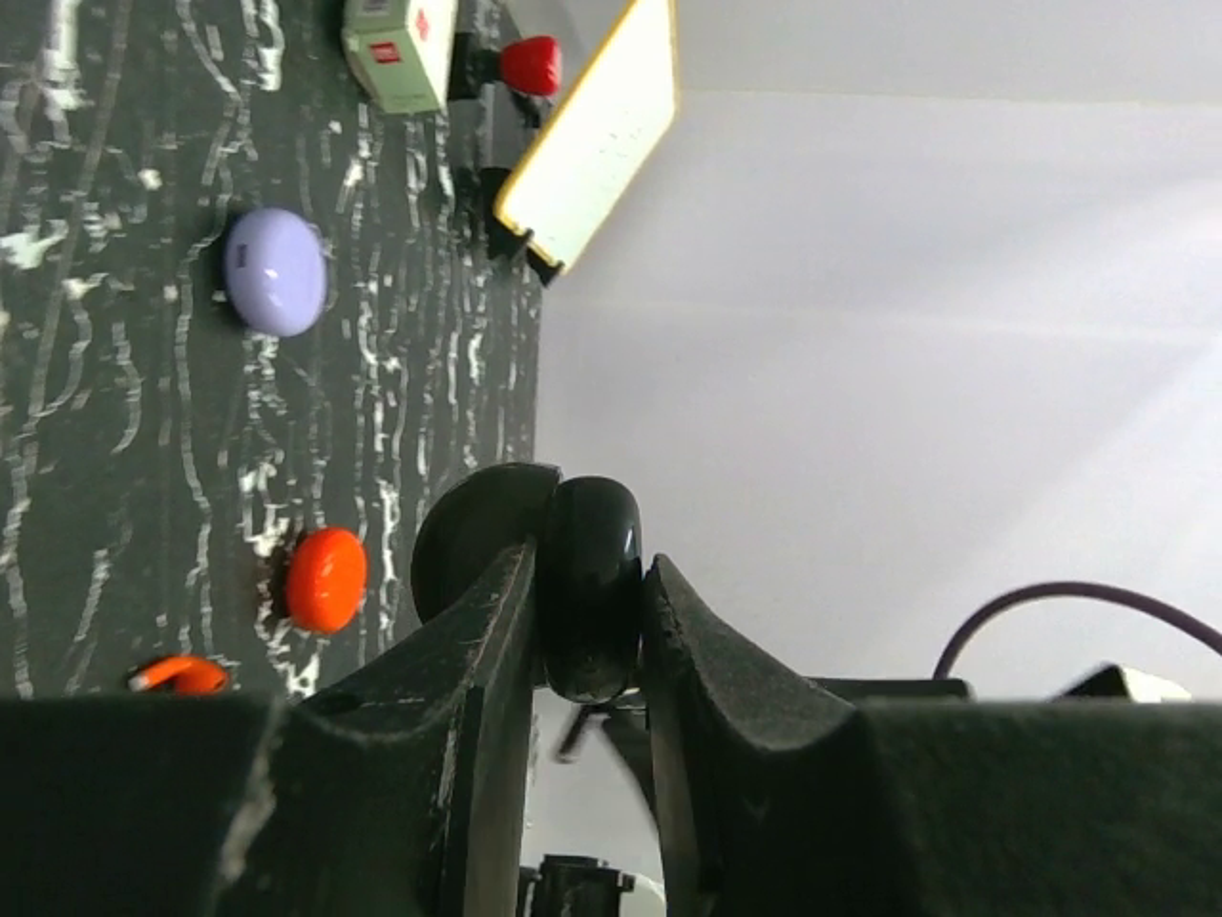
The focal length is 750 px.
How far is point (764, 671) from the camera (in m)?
0.08
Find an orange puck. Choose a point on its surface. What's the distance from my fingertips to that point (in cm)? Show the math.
Where the fingertips would meet: at (588, 558), depth ≈ 14.9 cm
Orange puck: at (329, 568), depth ≈ 33.7 cm
Ahead = object depth - fingertip depth = 33.7 - 14.9 = 18.8 cm
Right of the fingertips ≈ -11.9 cm
Down from the fingertips ≈ 2.8 cm
Straight-line distance = √(ahead² + right² + down²) = √(18.8² + (-11.9)² + 2.8²) = 22.4 cm
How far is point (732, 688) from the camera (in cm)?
7.8
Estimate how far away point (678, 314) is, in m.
0.86
